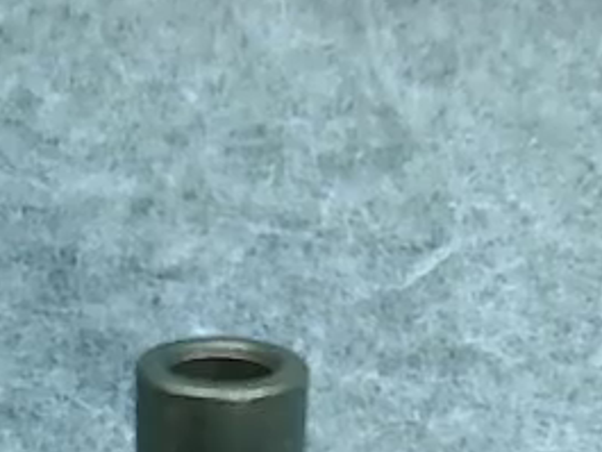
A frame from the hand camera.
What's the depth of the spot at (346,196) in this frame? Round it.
18 centimeters
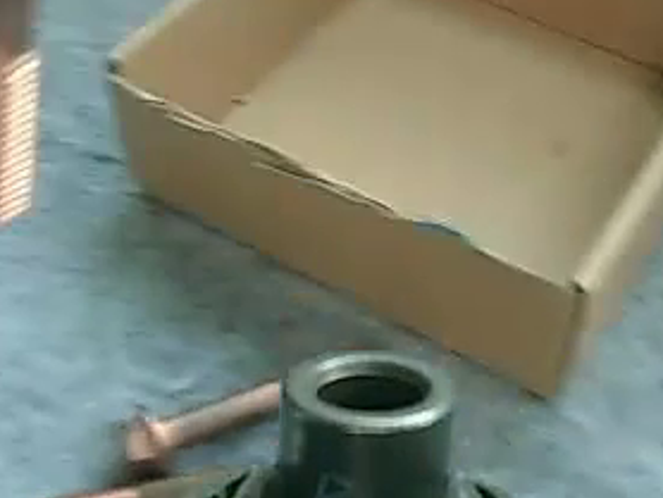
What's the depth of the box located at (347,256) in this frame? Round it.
30 centimeters
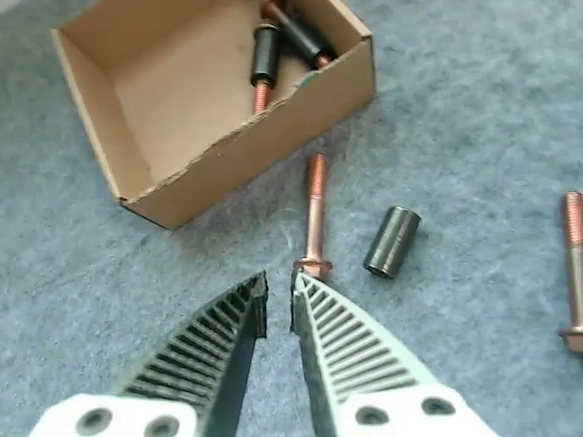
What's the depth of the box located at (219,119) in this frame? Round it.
27 centimeters
